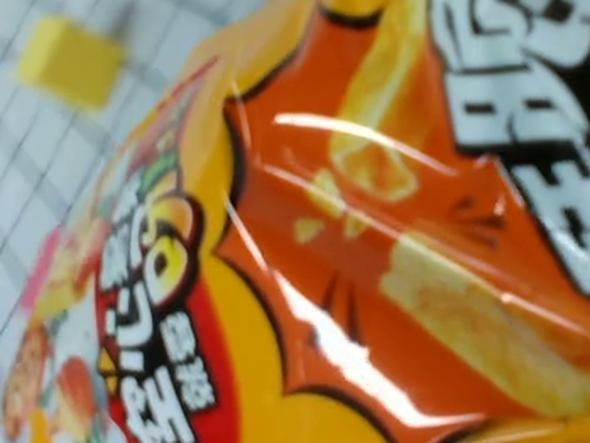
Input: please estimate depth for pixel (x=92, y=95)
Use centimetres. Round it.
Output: Approx. 46 cm.
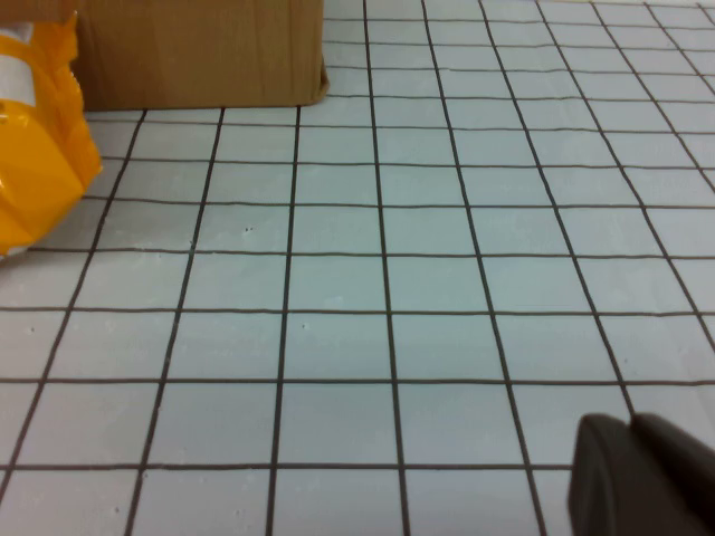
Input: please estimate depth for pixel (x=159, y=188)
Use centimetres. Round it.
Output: Approx. 37 cm.
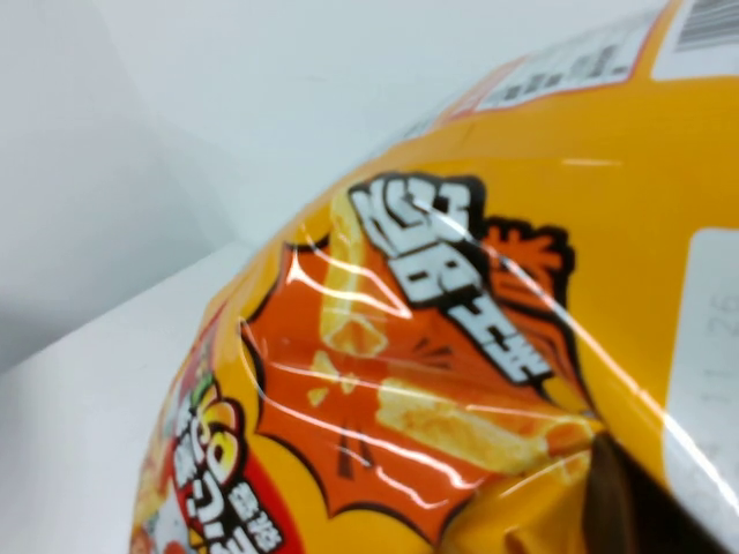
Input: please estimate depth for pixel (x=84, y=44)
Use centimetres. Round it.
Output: Approx. 97 cm.
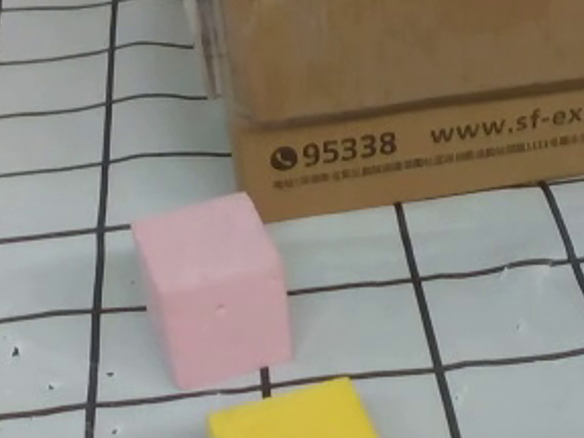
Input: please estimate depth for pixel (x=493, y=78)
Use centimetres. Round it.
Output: Approx. 37 cm.
